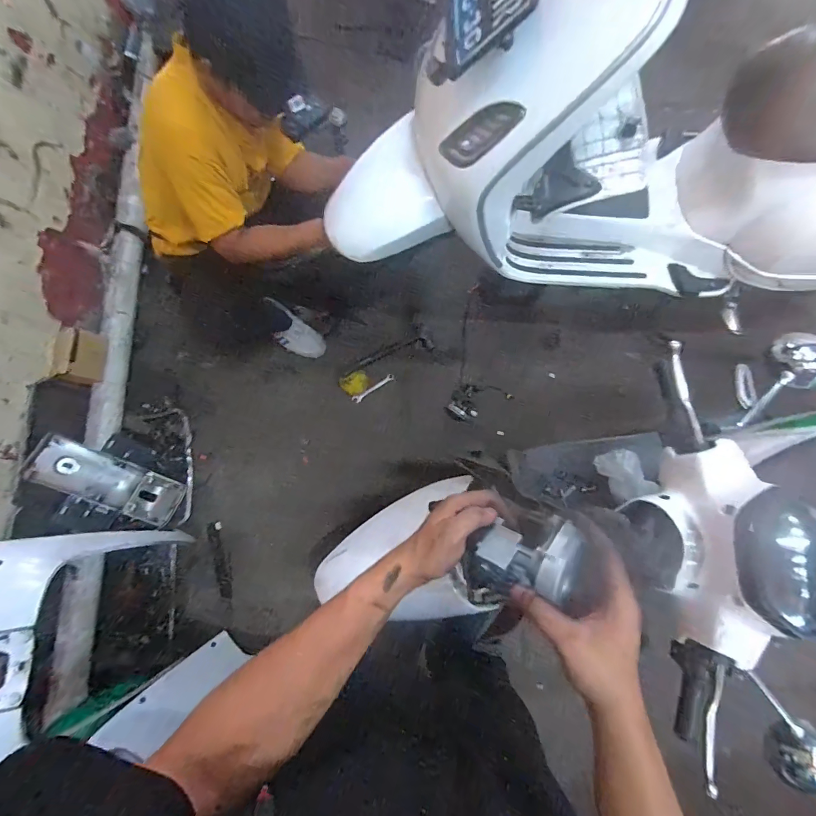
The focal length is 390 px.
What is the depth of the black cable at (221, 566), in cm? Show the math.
Endpoints: (213, 522), (229, 602)
Actual span ≈ 27.2 cm
Apparent span = √((229 - 213)² + (602 - 522)²) = 82 px
Depth = focal length × actual span / apparent span = 390 × 27.2 / 82 = 129.4 cm
